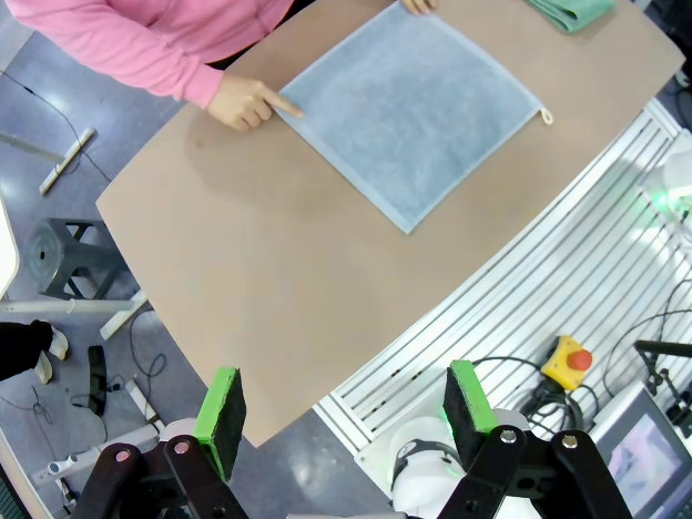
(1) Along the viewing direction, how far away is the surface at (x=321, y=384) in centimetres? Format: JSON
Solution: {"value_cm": 62.4}
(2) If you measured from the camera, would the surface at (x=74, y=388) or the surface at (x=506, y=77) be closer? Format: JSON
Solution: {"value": "surface at (x=506, y=77)"}
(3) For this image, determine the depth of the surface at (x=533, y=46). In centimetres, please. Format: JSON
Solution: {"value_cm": 62.9}
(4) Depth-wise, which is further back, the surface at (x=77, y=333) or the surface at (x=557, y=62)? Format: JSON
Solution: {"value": "surface at (x=77, y=333)"}
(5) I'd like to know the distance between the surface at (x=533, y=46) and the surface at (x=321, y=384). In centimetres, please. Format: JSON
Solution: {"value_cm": 72.1}
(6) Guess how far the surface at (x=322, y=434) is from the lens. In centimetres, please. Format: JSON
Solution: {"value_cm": 150.5}
